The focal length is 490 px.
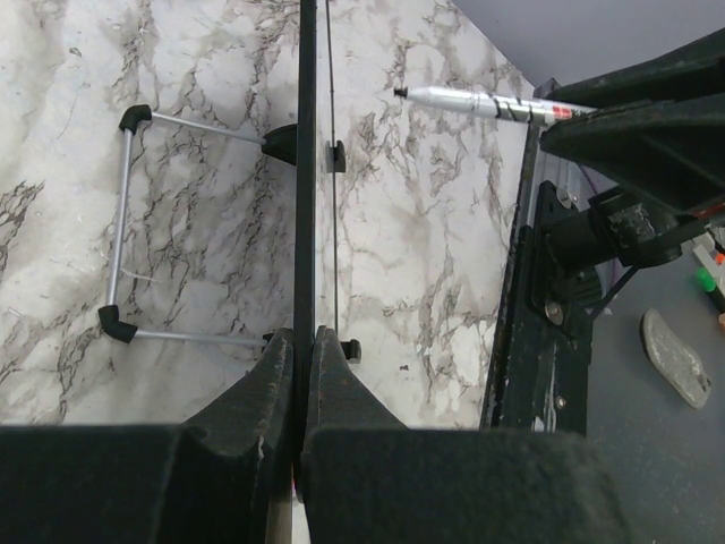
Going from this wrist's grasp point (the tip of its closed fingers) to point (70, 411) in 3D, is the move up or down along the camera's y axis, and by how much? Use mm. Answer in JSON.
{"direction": "down", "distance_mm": 53}

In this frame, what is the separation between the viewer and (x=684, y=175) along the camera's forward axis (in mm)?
215

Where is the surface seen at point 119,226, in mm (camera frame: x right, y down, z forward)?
(-149, -28, 292)

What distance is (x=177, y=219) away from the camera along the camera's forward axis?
0.319m

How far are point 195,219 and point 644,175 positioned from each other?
0.259 meters

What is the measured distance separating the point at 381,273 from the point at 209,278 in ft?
0.502

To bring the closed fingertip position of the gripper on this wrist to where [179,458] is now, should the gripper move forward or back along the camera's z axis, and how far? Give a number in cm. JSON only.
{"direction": "back", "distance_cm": 11.6}

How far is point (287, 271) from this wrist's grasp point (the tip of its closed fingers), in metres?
0.216

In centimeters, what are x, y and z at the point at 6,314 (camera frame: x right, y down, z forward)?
(-18.5, 2.2, 24.1)

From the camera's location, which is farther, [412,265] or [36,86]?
[412,265]

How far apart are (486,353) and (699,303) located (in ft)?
1.833

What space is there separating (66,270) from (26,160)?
0.230ft

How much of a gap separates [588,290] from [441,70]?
312 millimetres

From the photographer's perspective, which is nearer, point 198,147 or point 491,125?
point 198,147

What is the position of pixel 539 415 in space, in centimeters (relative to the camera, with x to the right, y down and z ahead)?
(17.0, 13.8, 48.1)

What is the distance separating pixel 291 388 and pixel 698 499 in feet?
2.349

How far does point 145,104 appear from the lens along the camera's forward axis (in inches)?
13.07

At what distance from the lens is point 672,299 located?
0.761m

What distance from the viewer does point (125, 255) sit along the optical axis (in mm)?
290

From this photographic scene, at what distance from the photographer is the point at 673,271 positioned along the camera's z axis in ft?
2.620

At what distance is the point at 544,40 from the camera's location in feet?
2.314

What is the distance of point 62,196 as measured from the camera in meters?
0.278

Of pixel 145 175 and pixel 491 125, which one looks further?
pixel 491 125

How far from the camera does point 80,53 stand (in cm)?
31.4

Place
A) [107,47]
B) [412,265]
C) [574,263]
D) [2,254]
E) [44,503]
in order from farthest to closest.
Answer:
[574,263], [412,265], [107,47], [2,254], [44,503]

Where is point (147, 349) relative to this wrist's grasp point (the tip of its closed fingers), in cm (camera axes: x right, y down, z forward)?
(-11.0, 2.5, 13.3)

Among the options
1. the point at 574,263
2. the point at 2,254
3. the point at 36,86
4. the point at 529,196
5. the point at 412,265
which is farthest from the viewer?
the point at 529,196
